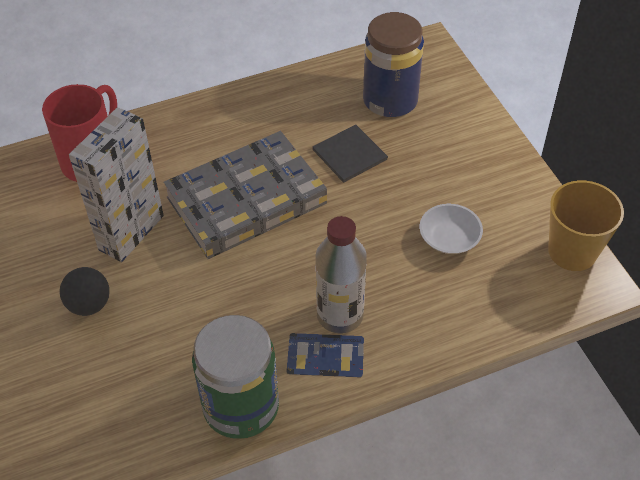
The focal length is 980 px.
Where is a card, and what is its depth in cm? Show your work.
Position in the image: (325, 355)
Edge pixels: (288, 353), (362, 356)
Span in the image = √((362 - 288)² + (356 - 353)²) = 74 px
Actual span ≈ 8.4 cm
Depth = focal length · actual span / span in the image = 980 · 8.4 / 74 = 111.2 cm
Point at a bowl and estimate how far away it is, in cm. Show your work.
Position in the image: (451, 228)
Edge pixels: (420, 229), (482, 229)
Span in the image = 482 - 420 = 62 px
Actual span ≈ 7.6 cm
Depth = focal length · actual span / span in the image = 980 · 7.6 / 62 = 120.1 cm
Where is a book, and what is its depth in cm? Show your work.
Position in the image: (245, 194)
Edge pixels: (183, 221), (306, 163)
Span in the image = √((306 - 183)² + (221 - 163)²) = 136 px
Actual span ≈ 17.4 cm
Depth = focal length · actual span / span in the image = 980 · 17.4 / 136 = 125.4 cm
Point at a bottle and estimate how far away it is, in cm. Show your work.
Position in the image: (340, 277)
Edge pixels: (316, 274), (365, 274)
Span in the image = 365 - 316 = 49 px
Actual span ≈ 5.3 cm
Depth = focal length · actual span / span in the image = 980 · 5.3 / 49 = 106.0 cm
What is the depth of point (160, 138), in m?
1.32
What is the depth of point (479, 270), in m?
1.18
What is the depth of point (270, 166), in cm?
125.0
